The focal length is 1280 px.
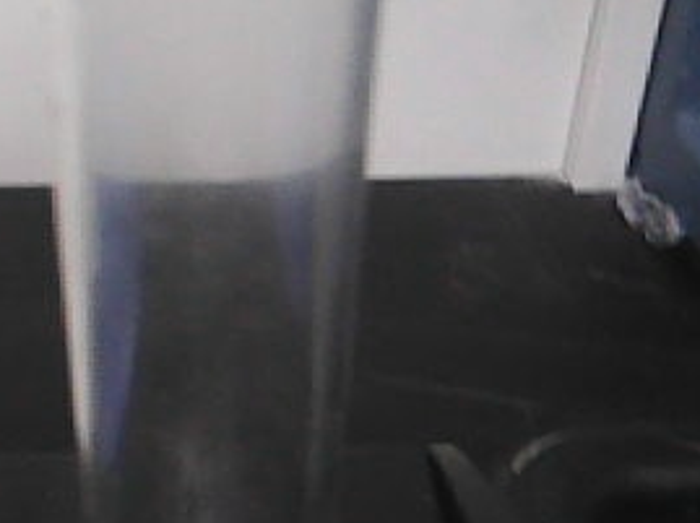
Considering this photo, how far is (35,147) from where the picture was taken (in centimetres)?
59.4

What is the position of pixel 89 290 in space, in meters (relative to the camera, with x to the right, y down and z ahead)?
(-0.016, 0.002, 0.081)

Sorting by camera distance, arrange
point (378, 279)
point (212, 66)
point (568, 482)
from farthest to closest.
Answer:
point (378, 279)
point (568, 482)
point (212, 66)

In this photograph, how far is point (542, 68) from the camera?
0.61 metres

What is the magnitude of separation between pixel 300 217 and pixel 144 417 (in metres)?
0.02

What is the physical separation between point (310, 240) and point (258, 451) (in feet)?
0.05

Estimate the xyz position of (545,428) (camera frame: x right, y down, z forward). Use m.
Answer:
(0.071, 0.062, 0.491)

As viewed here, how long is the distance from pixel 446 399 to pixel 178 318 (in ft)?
1.39

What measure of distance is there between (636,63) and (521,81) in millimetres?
51

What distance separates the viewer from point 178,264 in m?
0.08

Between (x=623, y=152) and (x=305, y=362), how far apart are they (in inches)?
22.12

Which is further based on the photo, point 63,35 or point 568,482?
point 568,482

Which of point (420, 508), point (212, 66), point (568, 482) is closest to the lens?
point (212, 66)

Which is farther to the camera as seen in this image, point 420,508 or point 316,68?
point 420,508

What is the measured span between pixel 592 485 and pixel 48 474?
1.264ft

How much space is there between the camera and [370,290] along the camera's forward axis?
1.816 ft

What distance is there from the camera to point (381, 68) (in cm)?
60.0

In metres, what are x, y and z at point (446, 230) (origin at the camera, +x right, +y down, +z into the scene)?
(0.044, -0.014, 0.598)

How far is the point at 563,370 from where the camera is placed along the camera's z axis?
1.703 ft

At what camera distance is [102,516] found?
87 millimetres

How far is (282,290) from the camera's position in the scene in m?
0.08

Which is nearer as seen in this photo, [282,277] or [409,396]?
[282,277]

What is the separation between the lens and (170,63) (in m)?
0.07
